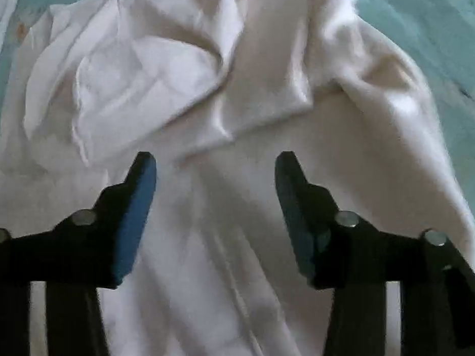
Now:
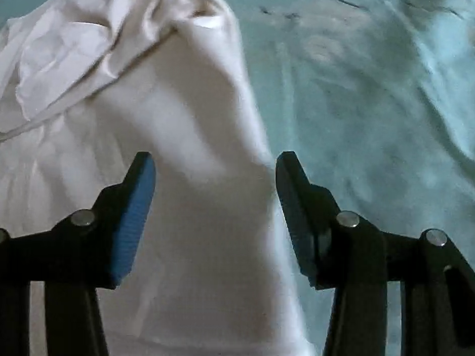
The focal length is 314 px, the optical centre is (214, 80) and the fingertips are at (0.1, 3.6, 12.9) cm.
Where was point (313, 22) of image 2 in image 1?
out of view
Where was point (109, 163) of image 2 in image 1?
[241, 276]
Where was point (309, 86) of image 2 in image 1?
out of view
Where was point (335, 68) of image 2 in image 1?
out of view
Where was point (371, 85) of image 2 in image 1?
out of view
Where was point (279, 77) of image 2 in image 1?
out of view
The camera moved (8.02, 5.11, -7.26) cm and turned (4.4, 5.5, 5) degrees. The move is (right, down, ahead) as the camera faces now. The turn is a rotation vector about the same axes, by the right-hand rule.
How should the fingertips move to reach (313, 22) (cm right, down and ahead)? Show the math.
Same point in image 1: out of view, so can't triangulate
Depth ≈ 17.9 cm
Right of the camera ≈ 5.9 cm
Down from the camera ≈ -3.5 cm
From the fingertips = (right, down, depth) - fingertips = (5.9, -3.5, 17.9) - (0.1, 3.6, 12.9) = (5.8, -7.1, 5.0) cm
Between the fingers? no
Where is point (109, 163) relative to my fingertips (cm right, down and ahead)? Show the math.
Same point in image 1: (241, 276)
Lens distortion: too large to triangulate
Depth ≈ 20.2 cm
Right of the camera ≈ -7.2 cm
Down from the camera ≈ 5.7 cm
From the fingertips = (right, down, depth) - fingertips = (-7.2, 5.7, 20.2) - (0.1, 3.6, 12.9) = (-7.3, 2.1, 7.3) cm
Between the fingers? no
